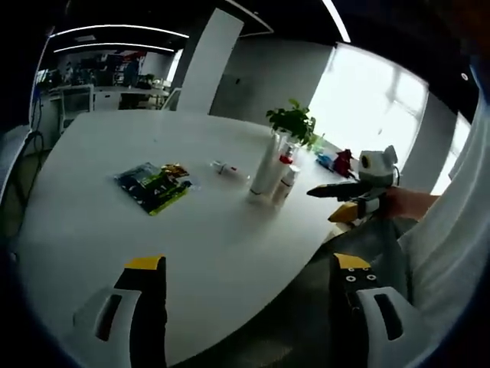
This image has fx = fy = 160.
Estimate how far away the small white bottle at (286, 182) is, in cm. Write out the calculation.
True size ~ 10.9 cm
Endpoints: (275, 205), (295, 166)
Size in the image = sqrt((295 - 275)**2 + (205 - 166)**2) = 44 px
Distance = focal length * true size / size in the image = 160 * 10.9 / 44 = 39.6 cm
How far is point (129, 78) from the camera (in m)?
2.299
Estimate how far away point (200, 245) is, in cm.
25.0
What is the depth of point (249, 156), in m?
0.694
